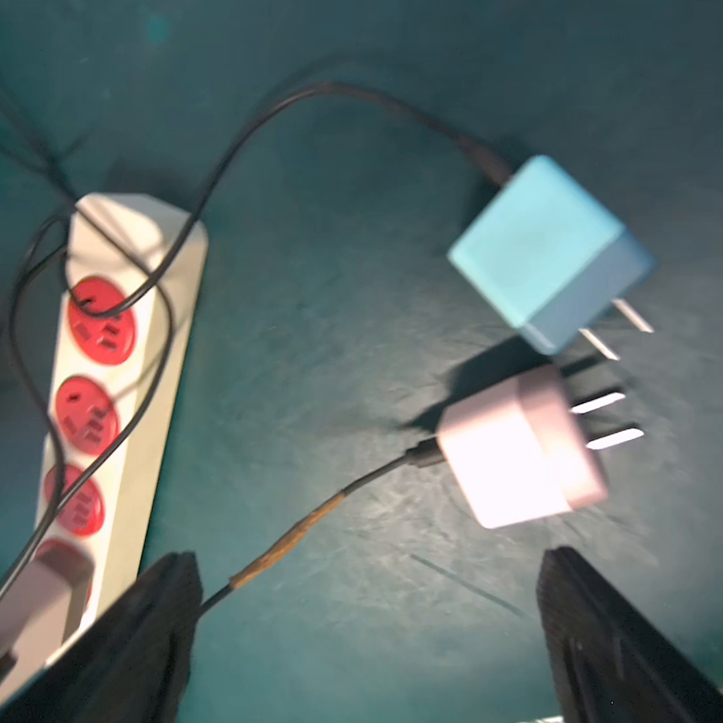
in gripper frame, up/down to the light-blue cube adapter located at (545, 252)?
up: 4.7 centimeters
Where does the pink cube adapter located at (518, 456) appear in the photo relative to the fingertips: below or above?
above
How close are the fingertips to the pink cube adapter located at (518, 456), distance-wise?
7.6 centimeters
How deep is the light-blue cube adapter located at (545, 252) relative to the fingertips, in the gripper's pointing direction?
7.1 centimeters
